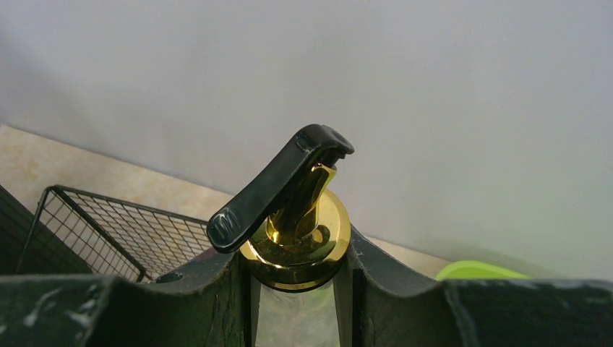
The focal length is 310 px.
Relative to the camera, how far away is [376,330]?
6.1 cm

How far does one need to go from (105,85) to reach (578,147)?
1.763 ft

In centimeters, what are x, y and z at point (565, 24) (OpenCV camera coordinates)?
(17.4, -10.2, 20.8)

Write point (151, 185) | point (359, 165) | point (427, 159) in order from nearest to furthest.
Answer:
point (427, 159)
point (359, 165)
point (151, 185)

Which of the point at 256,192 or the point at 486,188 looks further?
the point at 486,188

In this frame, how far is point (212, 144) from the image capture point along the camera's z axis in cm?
44.5

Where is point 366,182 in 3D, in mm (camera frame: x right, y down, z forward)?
(77, 9, 401)

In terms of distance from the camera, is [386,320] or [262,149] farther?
[262,149]

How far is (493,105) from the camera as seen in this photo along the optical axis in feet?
0.877

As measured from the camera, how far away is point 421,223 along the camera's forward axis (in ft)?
1.398

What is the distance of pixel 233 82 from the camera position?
13.55 inches

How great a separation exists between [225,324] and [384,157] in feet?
1.022

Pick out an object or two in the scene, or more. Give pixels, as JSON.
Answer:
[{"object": "clear glass dispenser bottle", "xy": [296, 238]}]

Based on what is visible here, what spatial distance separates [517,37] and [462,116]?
7.8cm

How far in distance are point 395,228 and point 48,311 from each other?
0.456 meters

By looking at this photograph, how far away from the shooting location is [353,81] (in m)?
0.294

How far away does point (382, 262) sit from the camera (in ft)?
0.288

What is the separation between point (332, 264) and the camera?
3.99 inches
